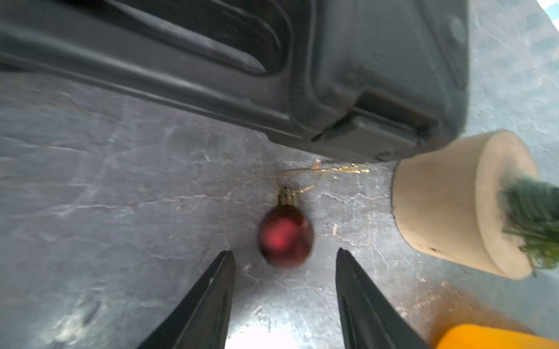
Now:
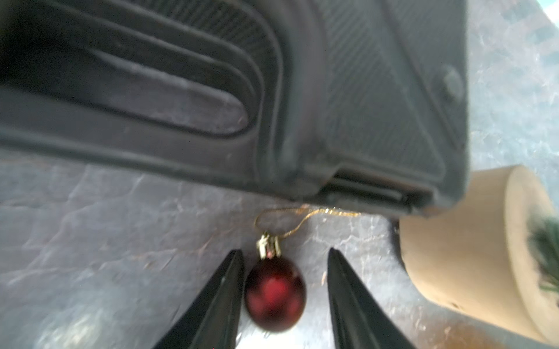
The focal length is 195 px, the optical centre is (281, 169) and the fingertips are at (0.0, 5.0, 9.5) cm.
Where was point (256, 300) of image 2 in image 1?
[269, 237]
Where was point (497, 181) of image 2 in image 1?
[479, 142]
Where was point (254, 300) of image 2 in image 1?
[268, 237]
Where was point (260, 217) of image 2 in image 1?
[278, 173]
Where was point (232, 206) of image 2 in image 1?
[253, 159]
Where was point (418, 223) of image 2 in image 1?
[408, 180]
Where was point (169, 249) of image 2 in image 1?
[198, 194]
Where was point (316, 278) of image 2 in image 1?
[328, 229]
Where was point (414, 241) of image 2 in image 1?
[403, 196]
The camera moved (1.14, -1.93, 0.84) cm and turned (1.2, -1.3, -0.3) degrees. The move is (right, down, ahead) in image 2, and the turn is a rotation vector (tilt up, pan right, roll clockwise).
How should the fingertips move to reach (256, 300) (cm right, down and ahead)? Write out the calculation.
Match in image 1: (269, 237)
Lens distortion: small
Corrected for the turn = (269, 237) rotated by (-1.2, 1.3, 0.3) degrees = (273, 241)
Disparity in y = 241 - 300 = -59 px
Pixels from centre = 241 - 169 = 72 px
Depth = (focal length · move down - pixels from centre · move ahead) / disparity = (195 · (-1.93) - 72 · 0.84) / (-59) = (-376.35 - 60.48) / (-59) = -436.83 / (-59) = 7.4 cm
Right of the camera ≈ -0.9 cm
Down from the camera ≈ 4.6 cm
From the fingertips = (right, down, depth) - fingertips = (-0.9, 4.6, 7.4) - (0.0, 5.0, 9.5) = (-0.9, -0.4, -2.1) cm
Would the fingertips close on that exact spot? maybe
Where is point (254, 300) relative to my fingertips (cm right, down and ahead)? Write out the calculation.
Match in image 1: (268, 237)
Lens distortion: small
Corrected for the turn = (268, 237) rotated by (-1.2, 1.3, 0.3) degrees = (272, 241)
Disparity in y = 241 - 300 = -59 px
Pixels from centre = 241 - 169 = 72 px
Depth = (focal length · move down - pixels from centre · move ahead) / disparity = (195 · (-1.93) - 72 · 0.84) / (-59) = (-376.35 - 60.48) / (-59) = -436.83 / (-59) = 7.4 cm
Right of the camera ≈ -1.0 cm
Down from the camera ≈ 4.7 cm
From the fingertips = (right, down, depth) - fingertips = (-1.0, 4.7, 7.4) - (0.0, 5.0, 9.5) = (-1.0, -0.3, -2.1) cm
Would the fingertips close on that exact spot? maybe
